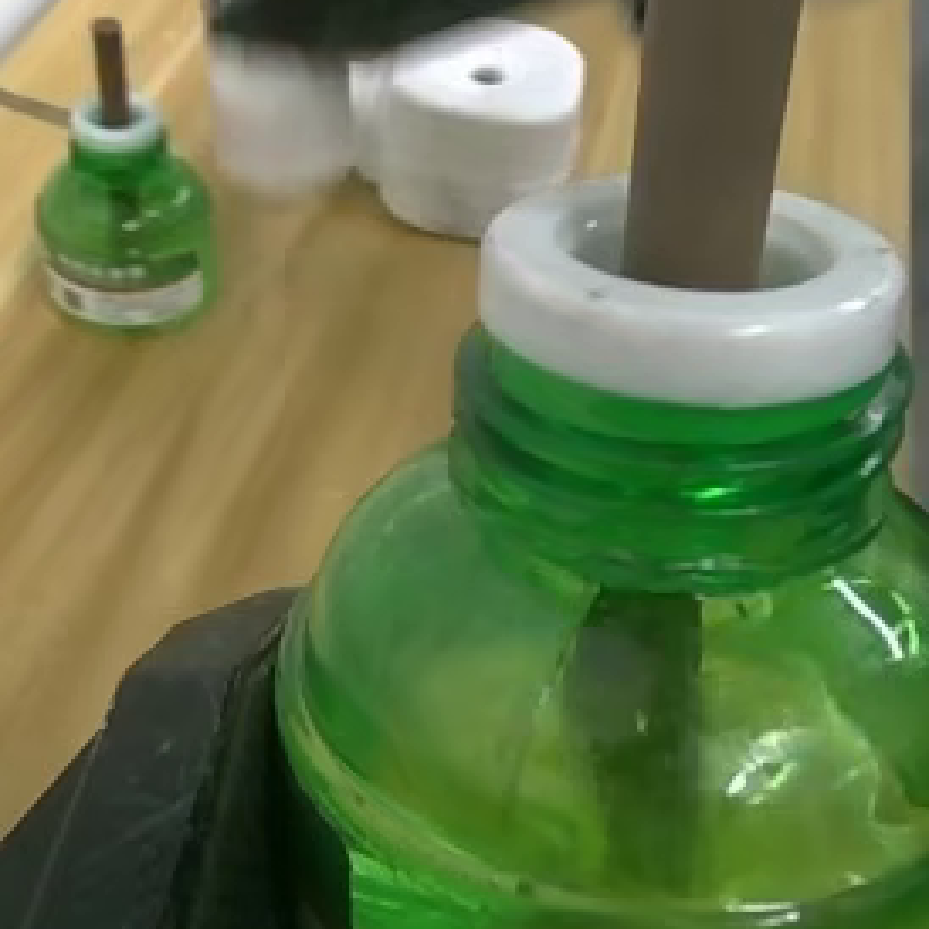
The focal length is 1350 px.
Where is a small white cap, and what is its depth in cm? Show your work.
Position in the image: (815, 333)
Edge pixels: (484, 275), (903, 316)
Apparent size = sqrt((903 - 484)^2 + (316 - 275)^2) = 421 px
Physical size ≈ 2.1 cm
Depth = focal length * physical size / apparent size = 1350 * 2.1 / 421 = 6.7 cm
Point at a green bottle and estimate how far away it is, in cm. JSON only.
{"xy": [649, 713], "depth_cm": 6.8}
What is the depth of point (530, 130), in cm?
35.1
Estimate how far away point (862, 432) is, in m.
0.069
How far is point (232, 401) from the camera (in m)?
0.324
